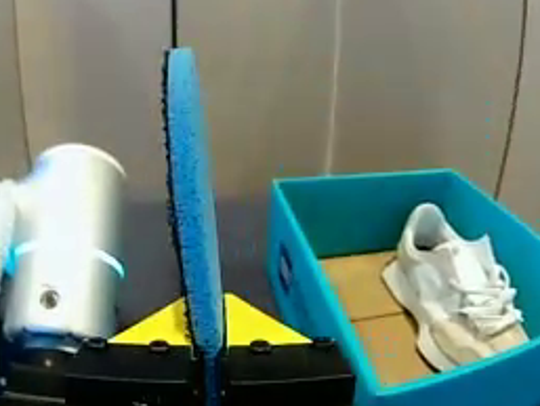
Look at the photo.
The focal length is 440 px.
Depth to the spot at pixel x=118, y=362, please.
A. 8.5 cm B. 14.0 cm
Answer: A
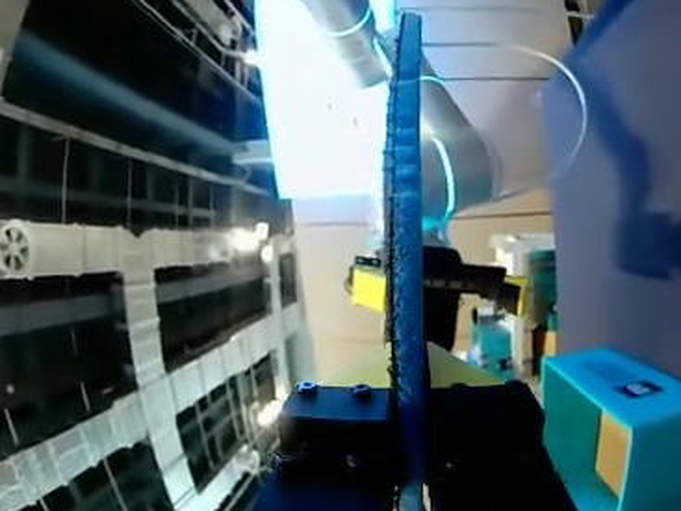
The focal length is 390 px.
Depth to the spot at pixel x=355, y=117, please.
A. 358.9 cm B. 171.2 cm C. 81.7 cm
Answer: B
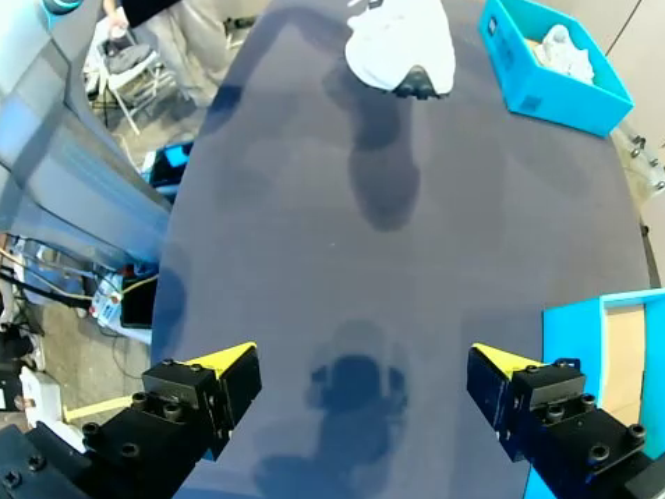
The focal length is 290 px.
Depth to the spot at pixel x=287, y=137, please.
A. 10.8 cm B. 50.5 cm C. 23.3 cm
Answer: B
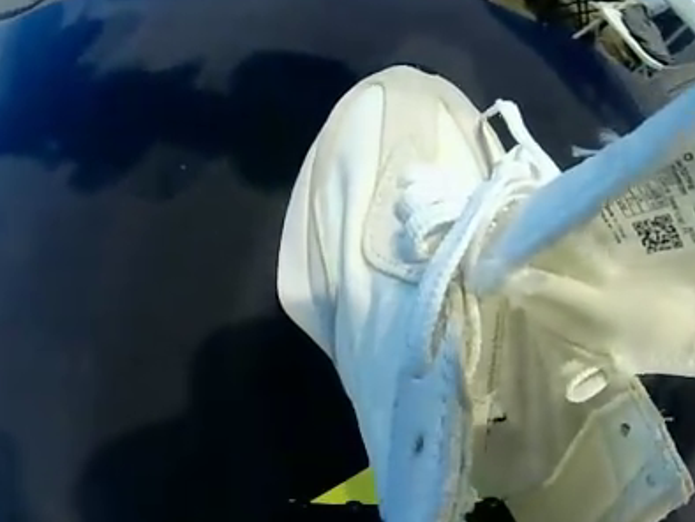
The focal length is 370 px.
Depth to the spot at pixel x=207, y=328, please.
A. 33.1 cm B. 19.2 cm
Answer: B
